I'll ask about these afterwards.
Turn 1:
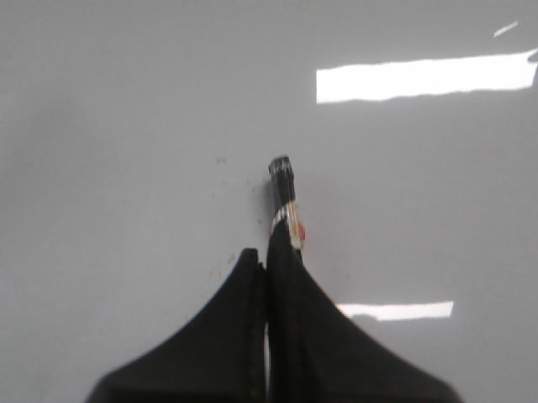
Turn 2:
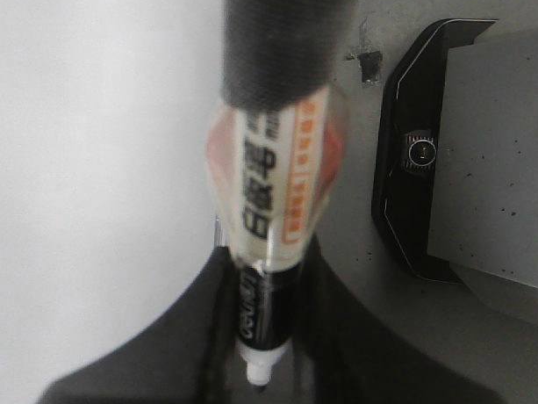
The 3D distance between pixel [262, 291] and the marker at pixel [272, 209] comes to 0.02 meters.
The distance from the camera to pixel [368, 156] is 1.03 meters.
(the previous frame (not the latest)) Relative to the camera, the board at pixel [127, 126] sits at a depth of 0.41 meters.
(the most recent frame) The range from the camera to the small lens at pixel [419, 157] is 0.83 meters.
